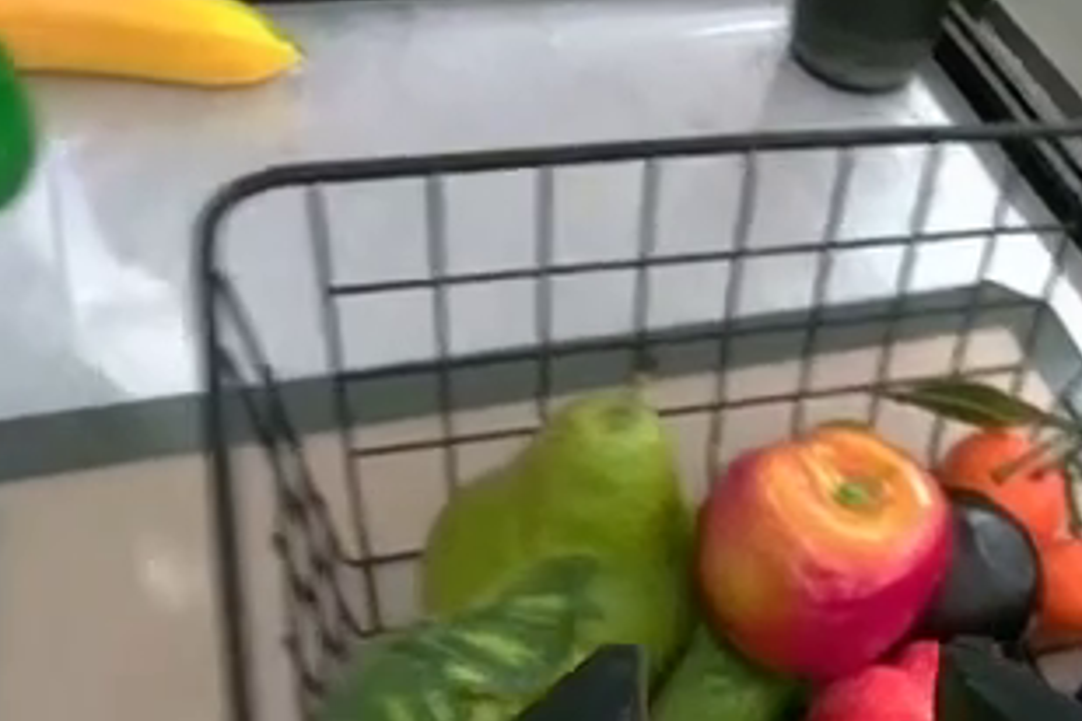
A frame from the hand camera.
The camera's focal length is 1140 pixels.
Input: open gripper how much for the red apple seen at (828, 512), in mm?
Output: 59 millimeters.
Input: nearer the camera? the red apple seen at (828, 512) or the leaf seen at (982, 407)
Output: The red apple.
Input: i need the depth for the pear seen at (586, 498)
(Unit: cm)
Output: 27.6 centimeters.
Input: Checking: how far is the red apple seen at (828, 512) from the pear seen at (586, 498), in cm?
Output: 5.8 centimeters.
